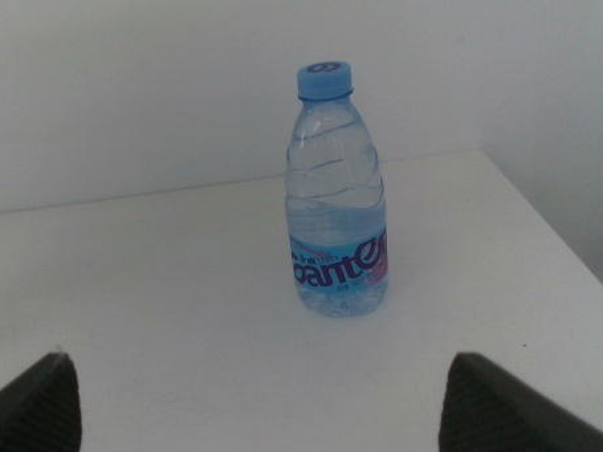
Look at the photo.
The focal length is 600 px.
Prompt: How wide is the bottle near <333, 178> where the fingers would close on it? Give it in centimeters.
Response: My estimate is 6.1 centimeters.

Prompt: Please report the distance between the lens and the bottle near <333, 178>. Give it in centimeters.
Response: Approximately 36.4 centimeters.

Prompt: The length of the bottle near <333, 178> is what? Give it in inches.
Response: Probably 6.5 inches.

